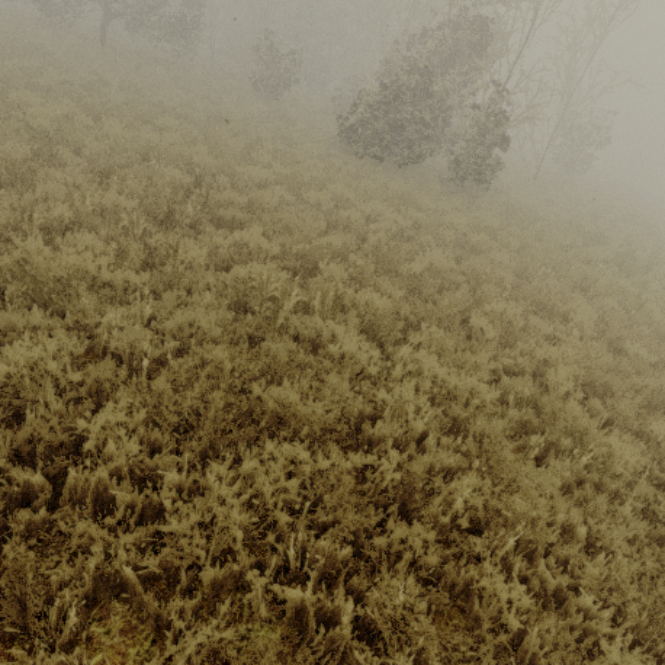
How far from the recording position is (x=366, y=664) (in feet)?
9.11

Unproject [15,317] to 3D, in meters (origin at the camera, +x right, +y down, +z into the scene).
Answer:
(-2.99, -0.16, 4.69)

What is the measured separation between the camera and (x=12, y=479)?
11.5ft

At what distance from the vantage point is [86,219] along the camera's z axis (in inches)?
248

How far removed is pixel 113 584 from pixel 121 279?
12.7 feet

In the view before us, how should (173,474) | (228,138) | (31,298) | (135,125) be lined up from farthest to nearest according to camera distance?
(228,138)
(135,125)
(31,298)
(173,474)

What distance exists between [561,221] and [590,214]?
6.22 meters

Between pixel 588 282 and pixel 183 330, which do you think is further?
pixel 588 282

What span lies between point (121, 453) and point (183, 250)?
3.79m

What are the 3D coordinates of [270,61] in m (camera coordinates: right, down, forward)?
(-3.16, -14.14, 23.93)

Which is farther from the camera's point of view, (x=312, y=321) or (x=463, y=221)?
(x=463, y=221)

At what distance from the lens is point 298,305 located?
601 centimetres

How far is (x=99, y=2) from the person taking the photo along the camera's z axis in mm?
26264

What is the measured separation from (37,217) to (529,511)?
21.3 feet

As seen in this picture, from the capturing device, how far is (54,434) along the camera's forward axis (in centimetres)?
374

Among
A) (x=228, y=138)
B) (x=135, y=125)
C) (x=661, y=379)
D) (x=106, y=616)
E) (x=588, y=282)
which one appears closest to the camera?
(x=106, y=616)

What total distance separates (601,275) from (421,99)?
944 cm

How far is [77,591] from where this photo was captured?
2.86 metres

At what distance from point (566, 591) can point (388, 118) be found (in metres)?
15.8

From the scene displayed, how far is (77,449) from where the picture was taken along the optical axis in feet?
13.2

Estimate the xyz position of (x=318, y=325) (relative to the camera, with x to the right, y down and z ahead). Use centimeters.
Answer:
(-15, -9, 567)

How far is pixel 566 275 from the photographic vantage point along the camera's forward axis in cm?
1028

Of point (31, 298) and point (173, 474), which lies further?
point (31, 298)
